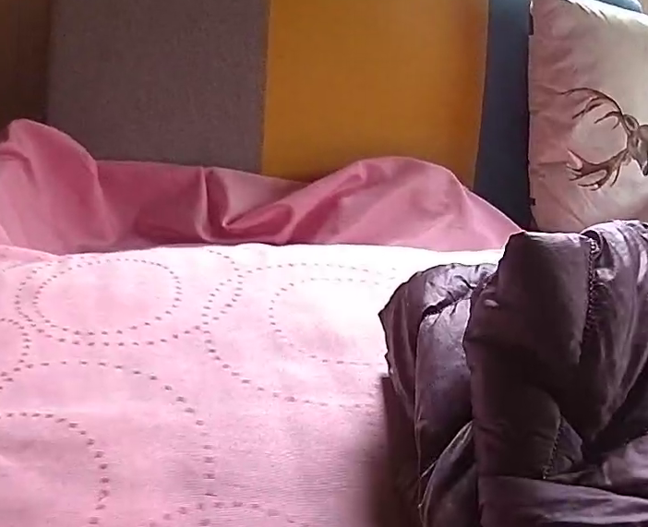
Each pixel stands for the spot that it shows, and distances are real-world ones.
Input: Tell me the distance between point x=123, y=509 and point x=90, y=361. Roughly is fine.
Output: About 10 cm
Input: When you look at this picture and think about how far things are from the camera, which would you say is nearer, point x=6, y=430 or point x=240, y=24?
Output: Point x=6, y=430
Input: whats closer to the camera point x=515, y=137 or point x=362, y=409
Output: Point x=362, y=409
Input: Which is the far one, point x=600, y=67 or point x=90, y=361?
Output: Point x=600, y=67
Input: Find the distance between point x=123, y=509 and the camera. Roughly is fine.
Output: About 21 cm
